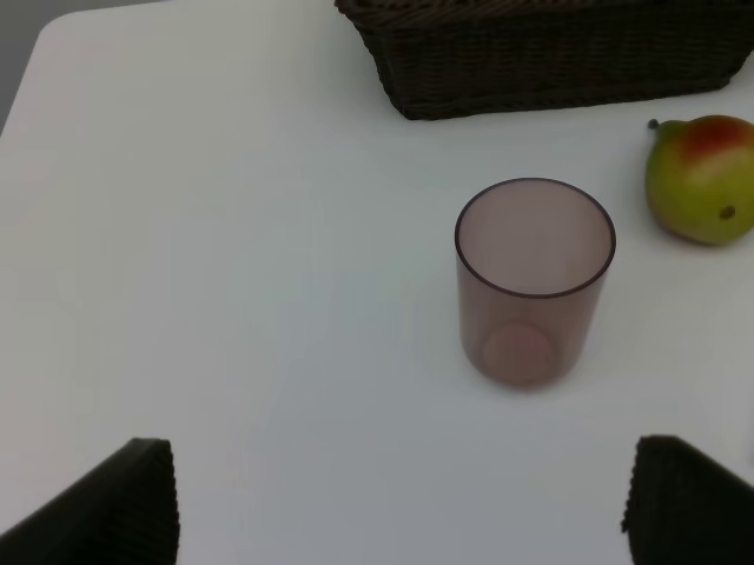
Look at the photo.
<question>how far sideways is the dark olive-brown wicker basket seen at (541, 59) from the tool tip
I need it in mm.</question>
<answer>89 mm right.</answer>
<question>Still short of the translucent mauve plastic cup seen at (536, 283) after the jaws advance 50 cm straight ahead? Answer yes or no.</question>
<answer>No.</answer>
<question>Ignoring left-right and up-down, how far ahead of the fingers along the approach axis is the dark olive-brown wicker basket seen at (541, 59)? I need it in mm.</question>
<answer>326 mm.</answer>
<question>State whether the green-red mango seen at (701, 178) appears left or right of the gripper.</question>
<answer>Right.</answer>
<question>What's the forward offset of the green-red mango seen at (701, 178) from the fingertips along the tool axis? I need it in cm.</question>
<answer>24.5 cm.</answer>
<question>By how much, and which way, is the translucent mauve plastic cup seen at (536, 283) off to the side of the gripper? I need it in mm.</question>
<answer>71 mm right.</answer>
